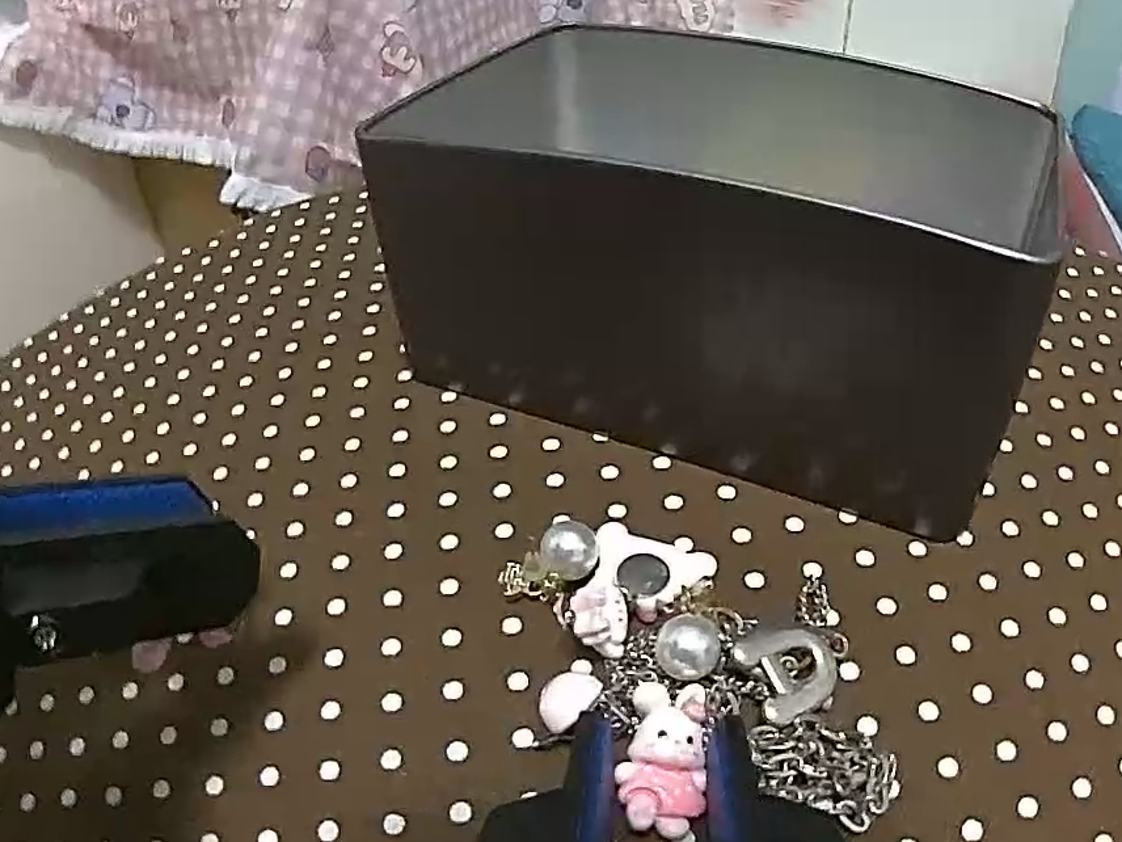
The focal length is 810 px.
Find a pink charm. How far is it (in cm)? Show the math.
Pixel: (659, 782)
Endpoints: (661, 683), (661, 836)
Apparent size = 836 - 683 = 153 px
Physical size ≈ 2.5 cm
Depth = focal length * physical size / apparent size = 810 * 2.5 / 153 = 13.2 cm
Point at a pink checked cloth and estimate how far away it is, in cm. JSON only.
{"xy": [231, 0], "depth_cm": 59.3}
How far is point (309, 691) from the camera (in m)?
0.142
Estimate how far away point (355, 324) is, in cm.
21.8
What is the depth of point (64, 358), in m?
0.218
